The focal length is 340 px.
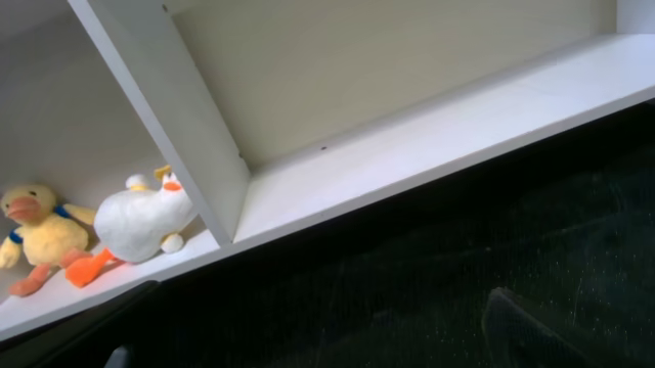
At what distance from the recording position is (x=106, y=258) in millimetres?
370

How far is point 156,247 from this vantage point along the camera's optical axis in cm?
35.2

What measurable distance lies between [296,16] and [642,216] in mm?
403

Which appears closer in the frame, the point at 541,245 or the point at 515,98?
the point at 541,245

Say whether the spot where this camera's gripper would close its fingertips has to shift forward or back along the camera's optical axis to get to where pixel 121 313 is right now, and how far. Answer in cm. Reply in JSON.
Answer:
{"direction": "back", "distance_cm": 2.3}

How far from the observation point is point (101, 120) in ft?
1.39

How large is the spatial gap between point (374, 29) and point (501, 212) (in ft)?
0.87

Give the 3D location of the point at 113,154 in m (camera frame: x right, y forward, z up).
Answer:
(-0.283, 0.443, 0.043)

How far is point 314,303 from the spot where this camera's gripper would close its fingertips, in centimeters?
26.2

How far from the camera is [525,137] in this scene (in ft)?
0.97

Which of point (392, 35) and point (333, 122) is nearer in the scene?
point (392, 35)

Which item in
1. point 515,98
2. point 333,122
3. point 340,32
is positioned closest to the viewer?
point 515,98

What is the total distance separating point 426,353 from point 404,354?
17mm

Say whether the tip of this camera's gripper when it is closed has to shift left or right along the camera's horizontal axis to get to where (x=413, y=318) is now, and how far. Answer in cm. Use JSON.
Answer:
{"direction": "right", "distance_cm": 7.5}

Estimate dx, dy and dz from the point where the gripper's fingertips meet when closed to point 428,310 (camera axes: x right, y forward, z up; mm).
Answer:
(88, 187, -75)

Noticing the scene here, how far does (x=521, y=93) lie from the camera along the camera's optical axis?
38.3cm

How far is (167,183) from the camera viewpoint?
1.148ft

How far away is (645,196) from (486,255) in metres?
0.15

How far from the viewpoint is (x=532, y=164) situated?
0.41m

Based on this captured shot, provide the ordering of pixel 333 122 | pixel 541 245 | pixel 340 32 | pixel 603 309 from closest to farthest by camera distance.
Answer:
1. pixel 603 309
2. pixel 541 245
3. pixel 340 32
4. pixel 333 122

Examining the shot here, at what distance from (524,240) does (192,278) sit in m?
0.42

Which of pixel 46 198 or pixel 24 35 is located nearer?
pixel 24 35

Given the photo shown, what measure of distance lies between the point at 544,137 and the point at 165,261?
38.2cm

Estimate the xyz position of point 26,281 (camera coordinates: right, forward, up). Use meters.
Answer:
(-0.357, 0.396, -0.112)

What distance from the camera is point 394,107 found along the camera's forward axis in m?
0.47

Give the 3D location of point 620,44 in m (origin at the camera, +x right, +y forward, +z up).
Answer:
(0.351, 0.397, 0.170)

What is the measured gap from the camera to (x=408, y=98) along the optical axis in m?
0.46
